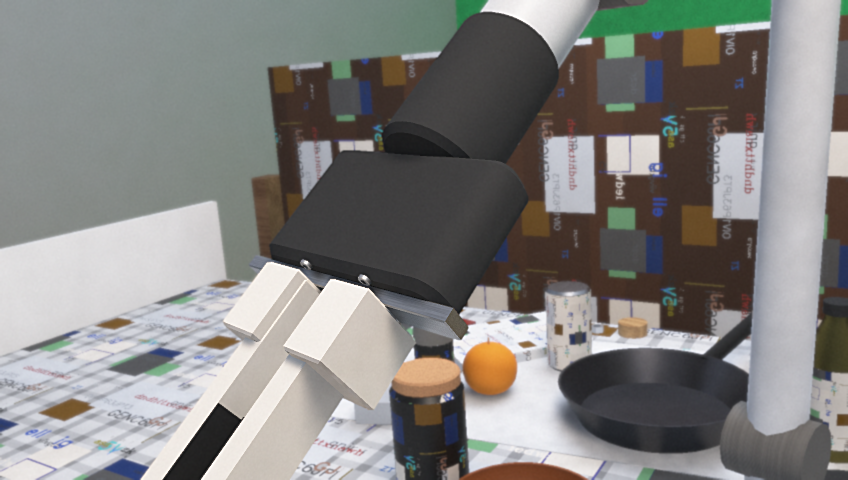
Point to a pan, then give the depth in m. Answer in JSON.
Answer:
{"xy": [658, 394], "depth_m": 0.982}

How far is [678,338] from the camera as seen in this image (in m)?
1.190

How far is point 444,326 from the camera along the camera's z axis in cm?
23.4

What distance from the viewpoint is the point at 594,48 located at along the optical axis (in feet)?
4.730

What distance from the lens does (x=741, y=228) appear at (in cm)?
137.1

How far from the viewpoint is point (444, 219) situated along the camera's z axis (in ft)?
0.827

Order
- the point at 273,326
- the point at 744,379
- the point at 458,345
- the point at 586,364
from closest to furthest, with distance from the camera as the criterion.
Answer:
the point at 273,326, the point at 744,379, the point at 586,364, the point at 458,345

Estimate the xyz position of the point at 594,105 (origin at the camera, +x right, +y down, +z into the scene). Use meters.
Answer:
(0.337, -0.266, 1.466)

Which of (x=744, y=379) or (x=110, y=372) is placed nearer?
(x=744, y=379)

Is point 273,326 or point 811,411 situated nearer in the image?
point 273,326

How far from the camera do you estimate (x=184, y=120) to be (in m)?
4.003

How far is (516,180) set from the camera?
0.851 feet

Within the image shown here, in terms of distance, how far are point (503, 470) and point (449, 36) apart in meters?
4.757

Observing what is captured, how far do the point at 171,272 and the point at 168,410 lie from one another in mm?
646

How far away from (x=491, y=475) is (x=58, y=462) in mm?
549

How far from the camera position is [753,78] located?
1.306 metres

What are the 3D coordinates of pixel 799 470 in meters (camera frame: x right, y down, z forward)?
(0.265, 0.163, 0.524)

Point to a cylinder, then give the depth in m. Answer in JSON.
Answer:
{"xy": [632, 328], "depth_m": 1.198}

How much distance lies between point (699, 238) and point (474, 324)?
478mm
